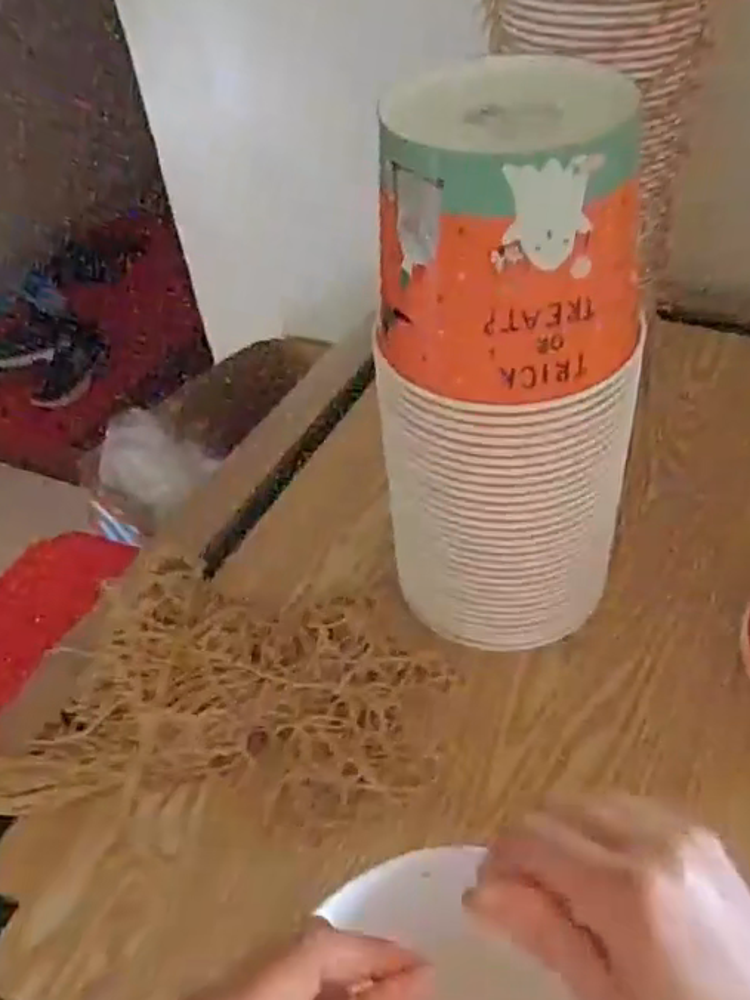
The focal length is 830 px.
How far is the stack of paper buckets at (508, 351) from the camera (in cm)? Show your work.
Edges: (508, 55), (508, 650)
Physical size ≈ 36.5 cm
Size in the image = 650 − 55 = 595 px
Depth = focal length × physical size / size in the image = 830 × 36.5 / 595 = 50.9 cm
